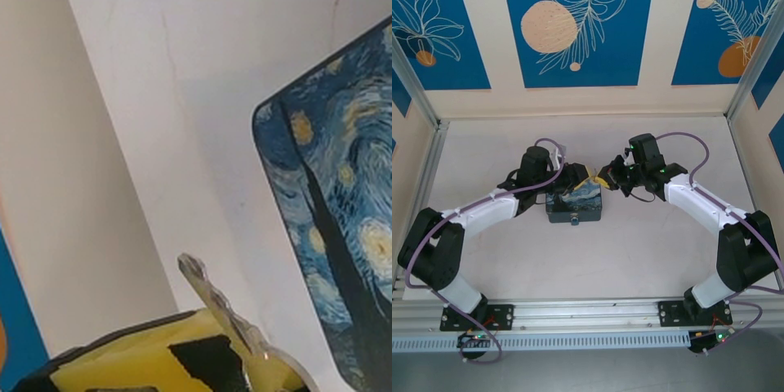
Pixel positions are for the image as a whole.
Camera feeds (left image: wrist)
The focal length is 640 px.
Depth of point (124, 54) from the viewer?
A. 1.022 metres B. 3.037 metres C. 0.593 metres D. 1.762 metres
C. 0.593 metres
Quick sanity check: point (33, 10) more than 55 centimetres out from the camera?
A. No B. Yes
B. Yes
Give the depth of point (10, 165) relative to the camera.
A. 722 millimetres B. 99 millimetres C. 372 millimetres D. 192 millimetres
A. 722 millimetres
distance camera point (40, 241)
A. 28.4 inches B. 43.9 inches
A. 28.4 inches
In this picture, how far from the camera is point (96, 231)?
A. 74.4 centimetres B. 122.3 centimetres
A. 74.4 centimetres
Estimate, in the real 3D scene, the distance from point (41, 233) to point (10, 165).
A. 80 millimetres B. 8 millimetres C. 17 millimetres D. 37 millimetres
A. 80 millimetres
